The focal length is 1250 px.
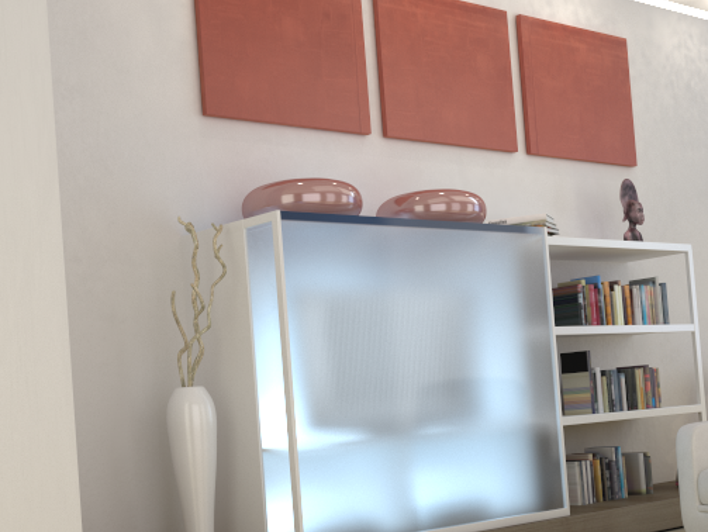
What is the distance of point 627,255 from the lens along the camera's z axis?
7.25 m

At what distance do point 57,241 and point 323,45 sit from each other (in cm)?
229

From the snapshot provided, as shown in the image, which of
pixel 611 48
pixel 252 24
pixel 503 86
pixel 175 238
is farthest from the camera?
pixel 611 48

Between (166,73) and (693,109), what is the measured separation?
4.14m

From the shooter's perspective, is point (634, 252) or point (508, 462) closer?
point (508, 462)

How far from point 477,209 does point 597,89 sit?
2.07m

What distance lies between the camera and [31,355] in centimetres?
414

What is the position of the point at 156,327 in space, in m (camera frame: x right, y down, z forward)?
(-0.85, 0.26, 5.33)

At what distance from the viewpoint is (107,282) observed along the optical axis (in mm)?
5204

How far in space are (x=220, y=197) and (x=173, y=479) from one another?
1.29 m

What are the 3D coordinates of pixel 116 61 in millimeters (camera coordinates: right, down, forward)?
(-1016, -870, 5388)

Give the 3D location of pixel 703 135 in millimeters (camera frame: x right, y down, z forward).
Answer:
(2300, -851, 8391)

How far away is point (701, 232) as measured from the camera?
8.24 meters

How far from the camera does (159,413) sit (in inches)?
208

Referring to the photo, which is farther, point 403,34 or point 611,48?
point 611,48

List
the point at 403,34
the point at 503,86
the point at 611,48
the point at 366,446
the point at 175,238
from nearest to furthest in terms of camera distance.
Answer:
the point at 366,446, the point at 175,238, the point at 403,34, the point at 503,86, the point at 611,48

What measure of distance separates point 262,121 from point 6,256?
197cm

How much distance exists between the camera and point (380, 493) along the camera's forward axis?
515cm

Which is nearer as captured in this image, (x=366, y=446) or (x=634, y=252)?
(x=366, y=446)

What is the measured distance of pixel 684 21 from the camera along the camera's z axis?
27.6ft

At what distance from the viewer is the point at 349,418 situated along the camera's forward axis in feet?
16.7

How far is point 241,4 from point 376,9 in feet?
2.89

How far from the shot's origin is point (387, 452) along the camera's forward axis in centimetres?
521
